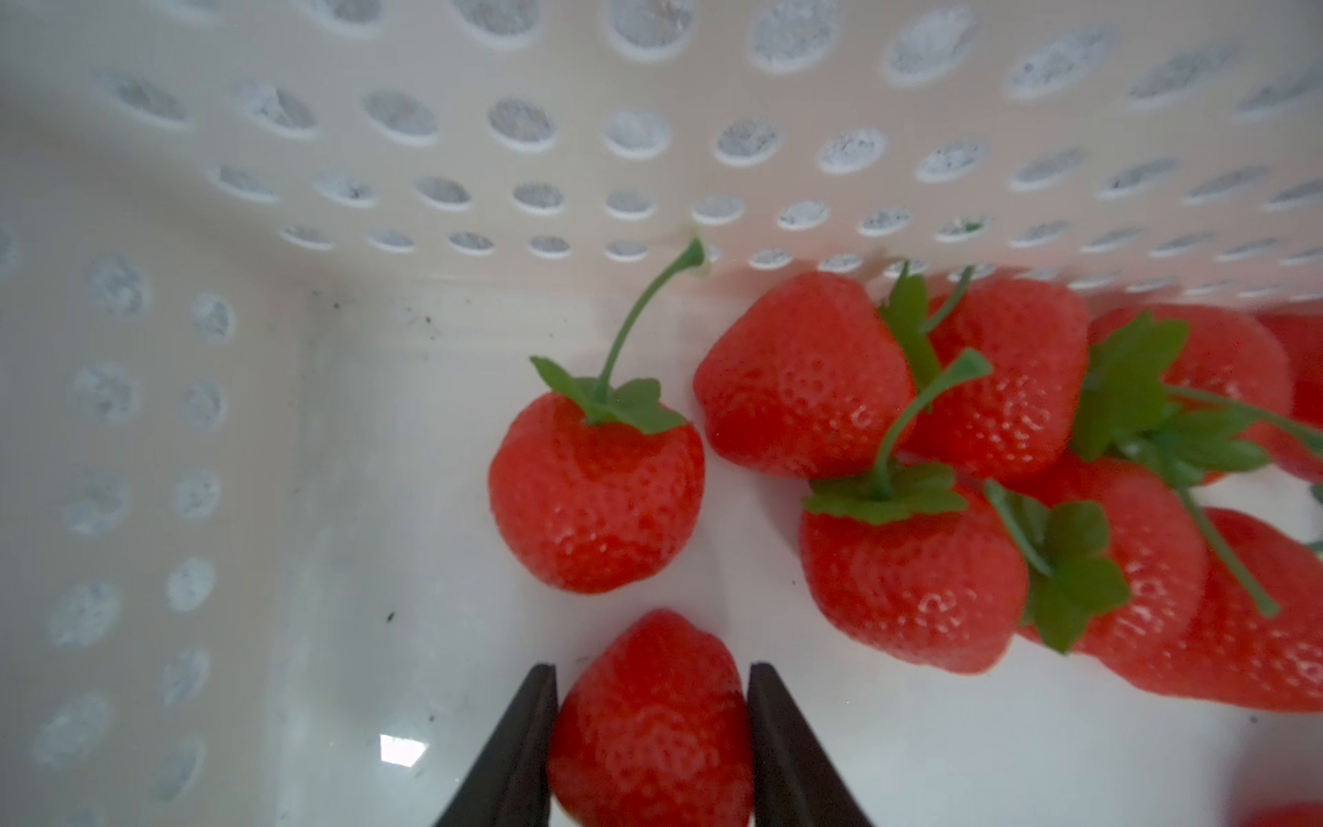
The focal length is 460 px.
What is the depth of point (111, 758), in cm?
6.8
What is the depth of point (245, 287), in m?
0.09
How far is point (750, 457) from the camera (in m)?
0.10
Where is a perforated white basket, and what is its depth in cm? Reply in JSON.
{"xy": [328, 205], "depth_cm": 7.7}
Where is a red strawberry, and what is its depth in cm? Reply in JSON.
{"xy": [801, 380], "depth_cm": 8.4}
